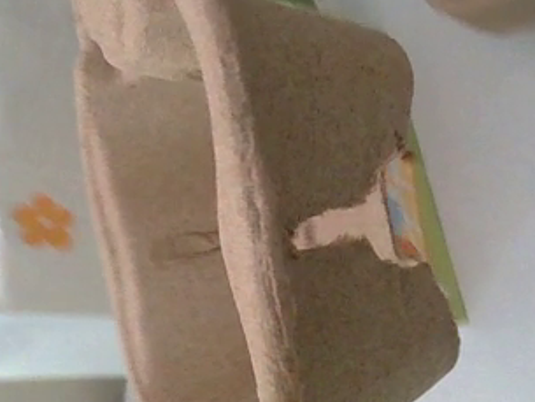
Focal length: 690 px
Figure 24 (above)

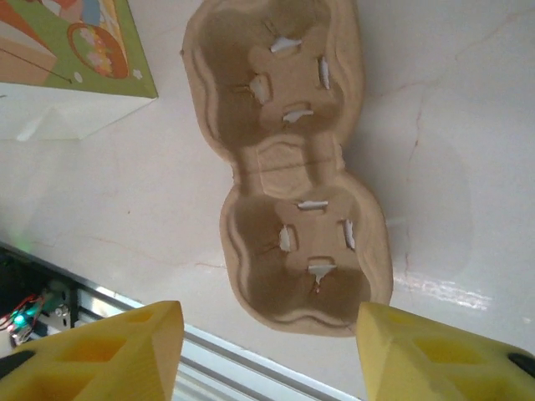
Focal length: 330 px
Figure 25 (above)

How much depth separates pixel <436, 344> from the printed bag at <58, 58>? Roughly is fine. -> 13 centimeters
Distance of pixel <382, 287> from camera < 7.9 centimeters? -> no
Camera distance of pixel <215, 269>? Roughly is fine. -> 28 centimeters
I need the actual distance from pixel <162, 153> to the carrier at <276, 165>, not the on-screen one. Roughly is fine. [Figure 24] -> 8 centimeters
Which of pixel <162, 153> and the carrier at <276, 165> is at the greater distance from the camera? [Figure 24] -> pixel <162, 153>
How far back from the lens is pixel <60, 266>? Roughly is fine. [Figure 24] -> 28 centimeters
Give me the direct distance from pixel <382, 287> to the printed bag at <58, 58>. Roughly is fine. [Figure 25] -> 24 centimeters
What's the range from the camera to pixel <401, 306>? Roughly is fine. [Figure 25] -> 22 centimeters
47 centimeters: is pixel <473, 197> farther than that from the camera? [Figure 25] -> no
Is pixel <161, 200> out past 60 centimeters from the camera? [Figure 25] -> no
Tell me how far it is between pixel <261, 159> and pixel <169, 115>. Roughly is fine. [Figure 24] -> 8 centimeters
